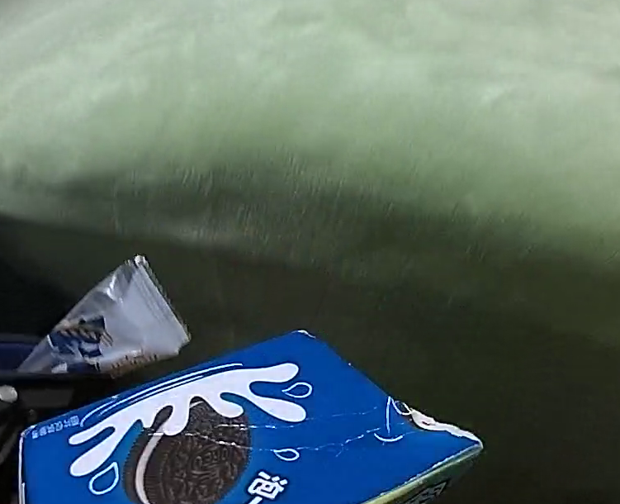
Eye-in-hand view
Pixel (385, 351) has a depth from the camera of 18.7cm.
The distance from the camera to pixel (11, 387) is 11.4cm.
The range from the camera to pixel (26, 145) is 25.1cm.
In this image, the depth of pixel (578, 397) is roughly 15.0cm.
The camera is separated from pixel (413, 244) by 16.5cm.
The depth at pixel (141, 150) is 21.2cm.
